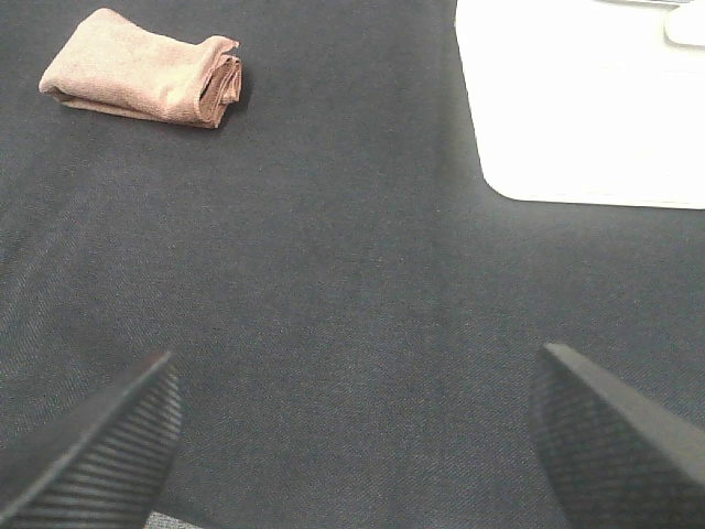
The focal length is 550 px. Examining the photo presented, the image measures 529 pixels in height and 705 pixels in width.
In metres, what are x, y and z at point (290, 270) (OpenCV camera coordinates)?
(-0.048, 0.019, 0.423)

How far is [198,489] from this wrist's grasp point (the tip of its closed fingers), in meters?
0.253

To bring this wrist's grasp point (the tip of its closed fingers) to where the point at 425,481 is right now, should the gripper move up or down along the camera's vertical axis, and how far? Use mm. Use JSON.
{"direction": "down", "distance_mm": 110}

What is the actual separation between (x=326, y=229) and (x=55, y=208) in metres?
0.222

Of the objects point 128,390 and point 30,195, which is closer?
point 128,390

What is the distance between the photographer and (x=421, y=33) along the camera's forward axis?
0.634m

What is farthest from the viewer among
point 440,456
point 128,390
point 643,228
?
point 643,228

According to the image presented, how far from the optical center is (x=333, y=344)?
0.386 meters

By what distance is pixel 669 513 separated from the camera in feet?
0.243

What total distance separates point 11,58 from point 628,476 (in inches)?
26.47

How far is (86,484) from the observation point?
3.17 inches

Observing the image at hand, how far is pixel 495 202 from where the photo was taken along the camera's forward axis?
1.547 feet

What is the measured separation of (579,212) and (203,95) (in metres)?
0.347

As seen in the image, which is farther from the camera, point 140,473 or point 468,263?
point 468,263

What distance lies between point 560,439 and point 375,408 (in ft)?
0.860

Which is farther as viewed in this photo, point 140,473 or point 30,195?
point 30,195

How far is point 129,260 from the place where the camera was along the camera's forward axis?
1.393ft

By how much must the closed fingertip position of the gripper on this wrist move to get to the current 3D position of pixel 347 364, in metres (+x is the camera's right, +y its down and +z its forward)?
(-0.004, 0.050, 0.257)

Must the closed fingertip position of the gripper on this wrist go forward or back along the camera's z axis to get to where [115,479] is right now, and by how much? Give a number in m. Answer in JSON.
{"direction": "back", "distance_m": 0.030}

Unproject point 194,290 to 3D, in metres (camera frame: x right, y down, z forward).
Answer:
(-0.118, 0.033, 0.411)

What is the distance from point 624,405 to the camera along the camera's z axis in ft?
0.297

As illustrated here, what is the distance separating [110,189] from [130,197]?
21mm

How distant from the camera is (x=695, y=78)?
0.361 metres

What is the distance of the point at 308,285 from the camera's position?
16.35 inches

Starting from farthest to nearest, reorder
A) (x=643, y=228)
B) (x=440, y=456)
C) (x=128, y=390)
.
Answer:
1. (x=643, y=228)
2. (x=440, y=456)
3. (x=128, y=390)

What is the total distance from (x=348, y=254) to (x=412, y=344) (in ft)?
0.298

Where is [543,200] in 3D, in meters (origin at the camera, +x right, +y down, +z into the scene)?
(0.162, -0.039, 0.469)
